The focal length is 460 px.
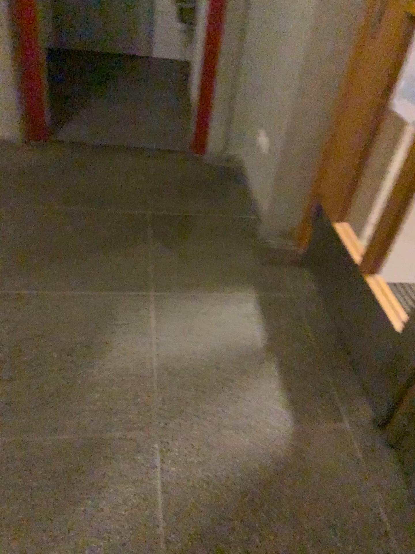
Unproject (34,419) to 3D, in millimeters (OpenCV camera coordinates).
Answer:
(-561, 484, 1505)

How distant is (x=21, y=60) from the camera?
276 centimetres

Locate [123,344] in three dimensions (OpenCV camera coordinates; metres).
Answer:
(-0.33, 0.29, 1.81)

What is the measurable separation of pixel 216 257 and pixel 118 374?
868mm

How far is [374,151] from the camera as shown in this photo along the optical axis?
80.6 inches

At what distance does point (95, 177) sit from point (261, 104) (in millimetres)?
1087

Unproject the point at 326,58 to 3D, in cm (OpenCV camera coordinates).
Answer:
(50, -89, 193)

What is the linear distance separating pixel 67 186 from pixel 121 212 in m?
0.41

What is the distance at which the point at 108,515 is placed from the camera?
1.30 meters

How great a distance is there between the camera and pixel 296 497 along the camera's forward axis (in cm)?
141

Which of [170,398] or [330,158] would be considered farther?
[330,158]

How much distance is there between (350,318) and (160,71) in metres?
3.63

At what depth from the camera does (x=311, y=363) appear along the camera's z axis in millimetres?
1861

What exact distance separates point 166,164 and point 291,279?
1.29 m

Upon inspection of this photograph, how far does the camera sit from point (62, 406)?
5.10ft

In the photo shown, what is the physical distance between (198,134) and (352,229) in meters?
1.31

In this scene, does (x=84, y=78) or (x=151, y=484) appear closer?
(x=151, y=484)

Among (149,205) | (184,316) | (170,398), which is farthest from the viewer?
(149,205)

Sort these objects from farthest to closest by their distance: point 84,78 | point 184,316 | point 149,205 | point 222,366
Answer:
point 84,78 → point 149,205 → point 184,316 → point 222,366

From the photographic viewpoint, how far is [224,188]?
2.92 metres

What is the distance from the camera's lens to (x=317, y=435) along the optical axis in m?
1.60

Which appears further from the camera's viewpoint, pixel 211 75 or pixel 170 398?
pixel 211 75

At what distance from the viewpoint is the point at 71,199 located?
2582 mm
